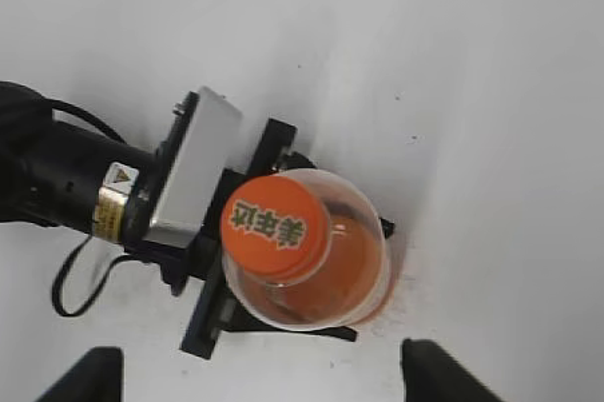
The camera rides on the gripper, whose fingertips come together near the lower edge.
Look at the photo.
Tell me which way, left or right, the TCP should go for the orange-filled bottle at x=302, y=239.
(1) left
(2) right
(2) right
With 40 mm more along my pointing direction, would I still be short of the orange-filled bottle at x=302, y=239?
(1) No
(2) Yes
(2) Yes
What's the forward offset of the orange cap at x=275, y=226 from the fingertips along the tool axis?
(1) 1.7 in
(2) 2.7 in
(2) 2.7 in
